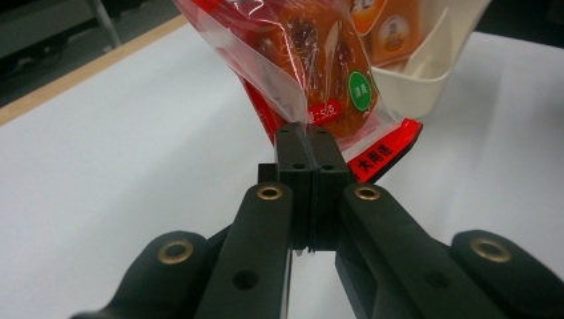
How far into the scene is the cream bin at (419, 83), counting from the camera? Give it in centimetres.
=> 23.8 cm
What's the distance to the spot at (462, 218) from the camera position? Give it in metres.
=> 0.212 m
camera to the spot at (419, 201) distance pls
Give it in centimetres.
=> 22.3 cm
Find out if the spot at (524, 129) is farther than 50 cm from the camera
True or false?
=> false
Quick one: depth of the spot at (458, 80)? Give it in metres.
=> 0.324 m
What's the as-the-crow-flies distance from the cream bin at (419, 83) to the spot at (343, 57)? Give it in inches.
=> 5.2 in
